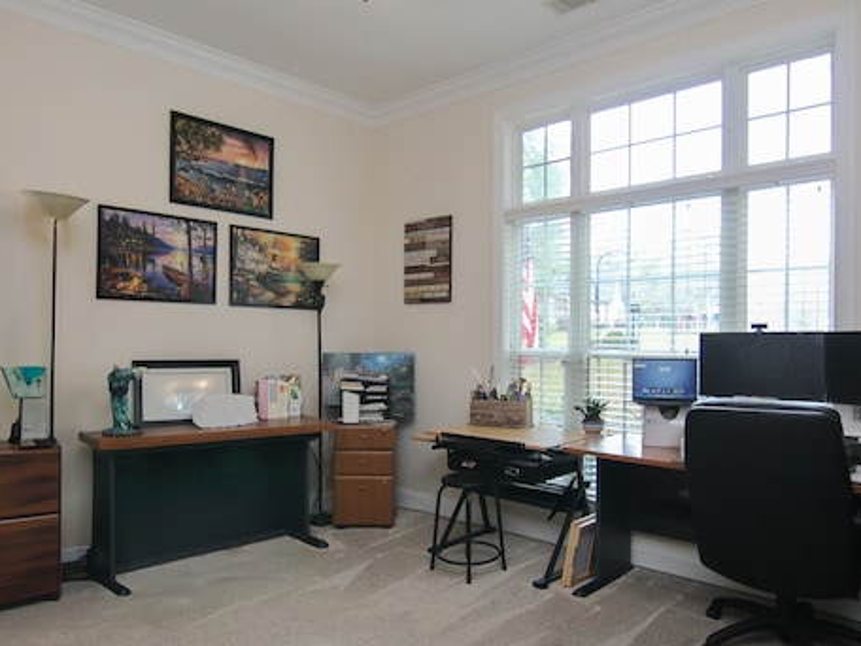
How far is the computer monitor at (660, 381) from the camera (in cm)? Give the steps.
Endpoints: (631, 381), (697, 381)
Real size ≈ 34.5 cm
Size in the image = 697 − 631 = 66 px
Focal length ≈ 630 px
Distance from the camera = focal length × real size ÷ size in the image = 630 × 34.5 ÷ 66 = 329.3 cm
